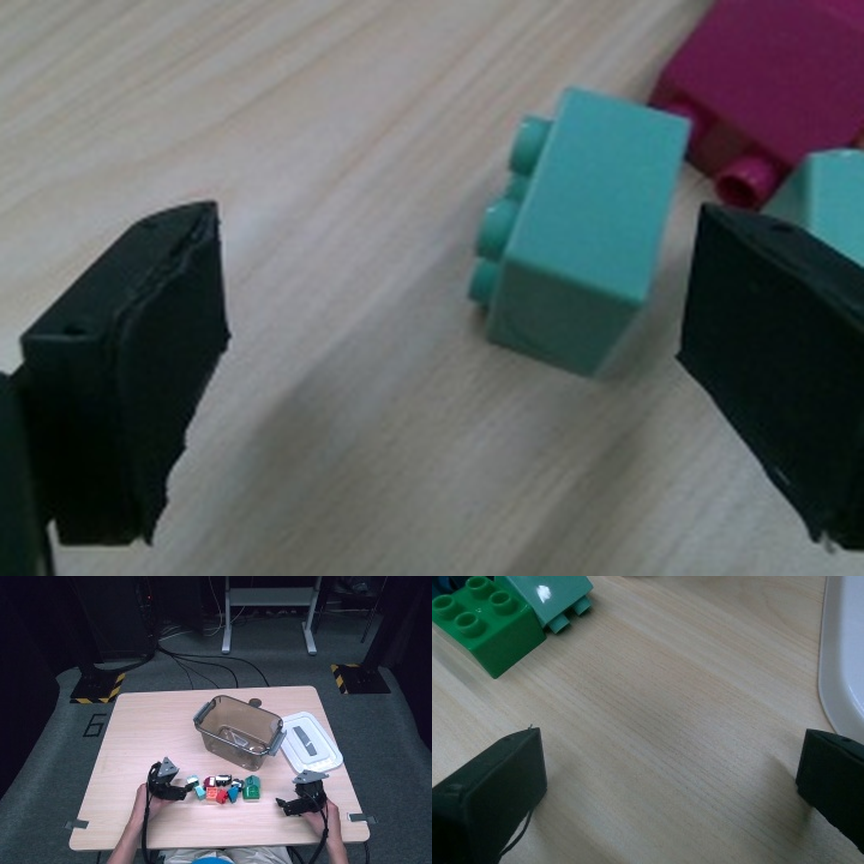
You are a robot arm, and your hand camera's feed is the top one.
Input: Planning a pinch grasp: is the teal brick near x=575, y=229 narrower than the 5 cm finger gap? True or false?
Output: True
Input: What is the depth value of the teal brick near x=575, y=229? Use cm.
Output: 9.9
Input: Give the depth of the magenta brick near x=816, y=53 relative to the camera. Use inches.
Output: 4.5
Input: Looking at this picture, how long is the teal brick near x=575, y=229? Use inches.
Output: 1.7
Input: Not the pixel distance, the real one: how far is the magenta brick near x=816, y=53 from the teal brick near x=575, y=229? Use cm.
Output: 5.5
